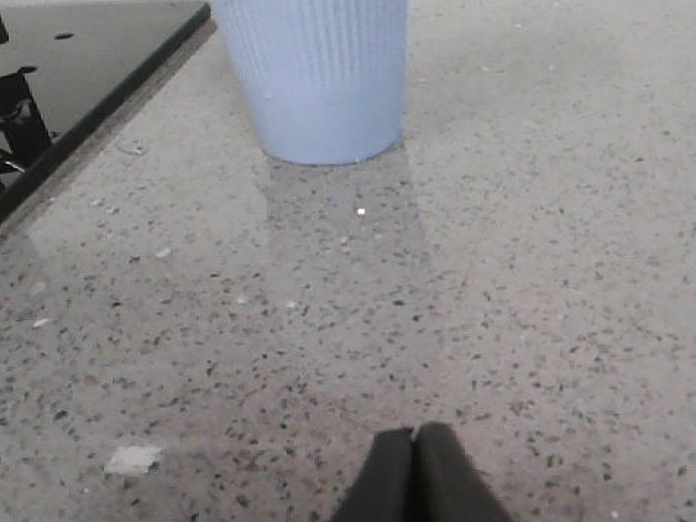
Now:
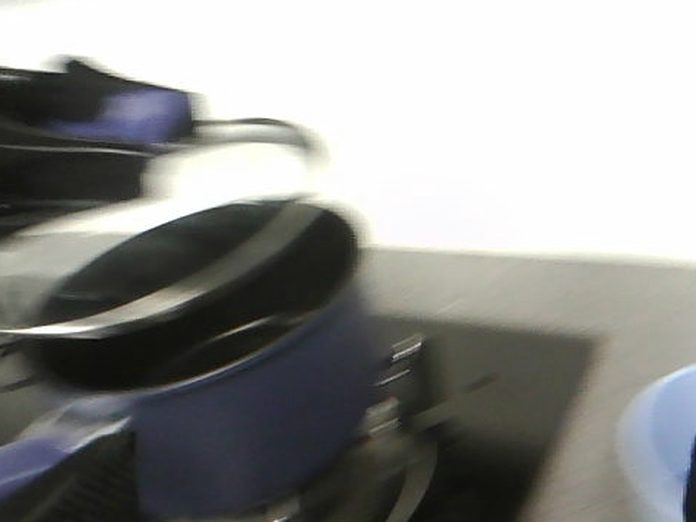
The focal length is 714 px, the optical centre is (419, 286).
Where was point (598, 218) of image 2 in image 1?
out of view
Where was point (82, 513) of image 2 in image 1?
on the gripper
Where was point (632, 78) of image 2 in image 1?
out of view
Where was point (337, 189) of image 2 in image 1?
out of view
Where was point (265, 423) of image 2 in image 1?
out of view
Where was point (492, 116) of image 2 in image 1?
out of view
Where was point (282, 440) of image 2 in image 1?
out of view
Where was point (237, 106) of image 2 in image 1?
out of view
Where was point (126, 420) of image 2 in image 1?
out of view
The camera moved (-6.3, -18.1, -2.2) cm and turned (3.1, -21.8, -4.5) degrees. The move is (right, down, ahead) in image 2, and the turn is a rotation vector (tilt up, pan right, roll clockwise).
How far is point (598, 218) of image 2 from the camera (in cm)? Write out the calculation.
In image 1: out of view, so can't triangulate
Estimated depth ≈ 56.3 cm
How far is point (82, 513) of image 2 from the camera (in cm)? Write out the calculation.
In image 1: it moves with the camera, so can't triangulate
Estimated depth ≈ 9.5 cm
